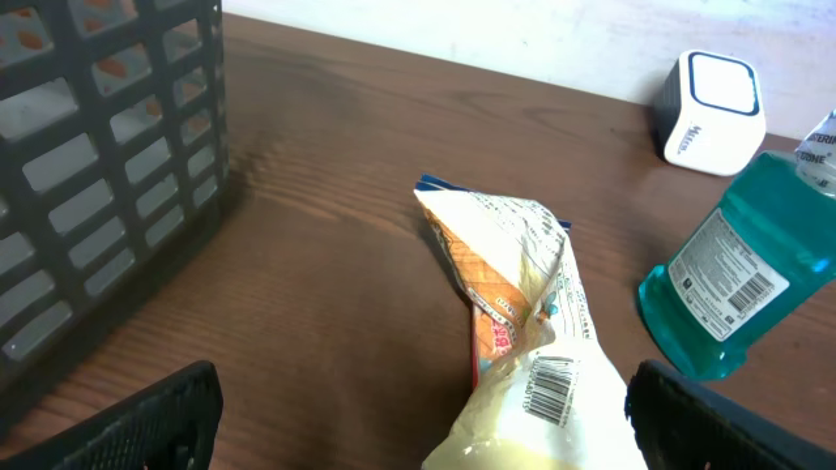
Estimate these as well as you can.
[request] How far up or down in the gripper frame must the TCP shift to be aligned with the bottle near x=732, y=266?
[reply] Move the gripper 4.7 cm down.
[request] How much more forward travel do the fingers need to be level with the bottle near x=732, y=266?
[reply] About 13.4 cm, forward only.
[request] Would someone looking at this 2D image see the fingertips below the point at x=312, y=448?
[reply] No.
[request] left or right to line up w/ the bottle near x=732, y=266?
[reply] For the bottle near x=732, y=266, it's right.
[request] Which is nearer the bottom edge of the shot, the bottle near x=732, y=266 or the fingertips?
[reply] The fingertips are closer to the bottom edge than the bottle near x=732, y=266.
